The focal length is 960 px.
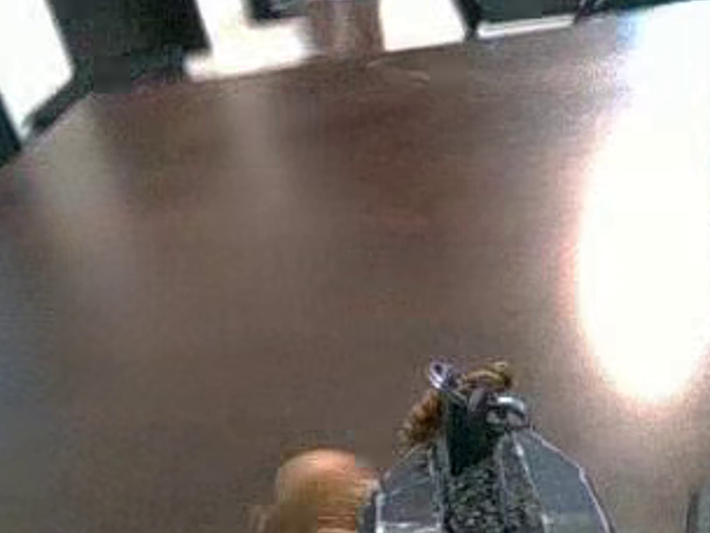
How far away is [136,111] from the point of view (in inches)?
34.01

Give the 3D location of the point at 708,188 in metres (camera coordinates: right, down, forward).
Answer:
(0.179, -0.039, 0.490)

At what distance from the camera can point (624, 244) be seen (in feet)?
1.515

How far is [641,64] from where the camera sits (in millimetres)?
672

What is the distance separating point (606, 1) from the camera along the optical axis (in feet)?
3.789

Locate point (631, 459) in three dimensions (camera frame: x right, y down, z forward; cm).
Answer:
(9.6, 6.7, 32.8)

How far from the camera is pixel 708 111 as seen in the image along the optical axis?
575mm

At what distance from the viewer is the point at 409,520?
88 mm

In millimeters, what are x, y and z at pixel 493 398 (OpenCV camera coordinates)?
(16, 15, 111)

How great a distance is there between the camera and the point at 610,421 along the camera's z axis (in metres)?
0.348

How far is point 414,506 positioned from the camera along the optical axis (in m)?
0.091

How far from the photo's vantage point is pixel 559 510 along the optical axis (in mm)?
85
